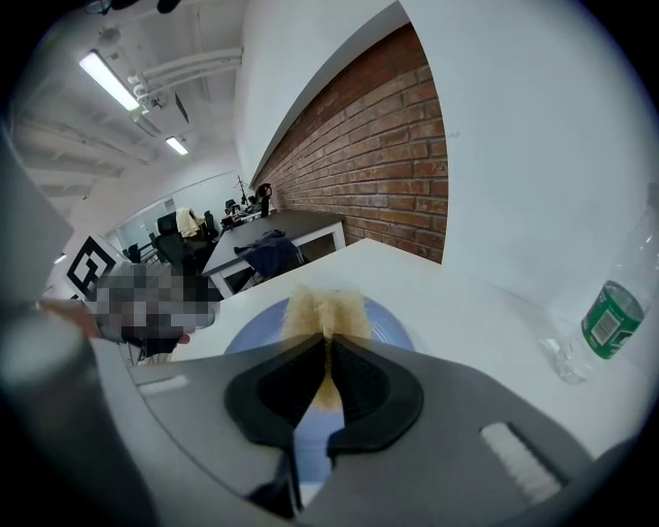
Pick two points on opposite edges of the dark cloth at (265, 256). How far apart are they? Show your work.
True size ~ 23.3 cm
Edge pixels: (249, 264), (292, 244)
Size in the image = sqrt((292 - 249)**2 + (264 - 244)**2) = 47 px
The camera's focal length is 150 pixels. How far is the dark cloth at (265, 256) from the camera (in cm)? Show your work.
Depth = focal length * true size / size in the image = 150 * 23.3 / 47 = 74.4 cm
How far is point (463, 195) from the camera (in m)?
0.212
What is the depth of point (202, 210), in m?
3.843
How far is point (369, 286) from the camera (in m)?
0.308
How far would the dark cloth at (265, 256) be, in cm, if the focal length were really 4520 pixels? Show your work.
Depth = focal length * true size / size in the image = 4520 * 23.3 / 47 = 2240.8 cm
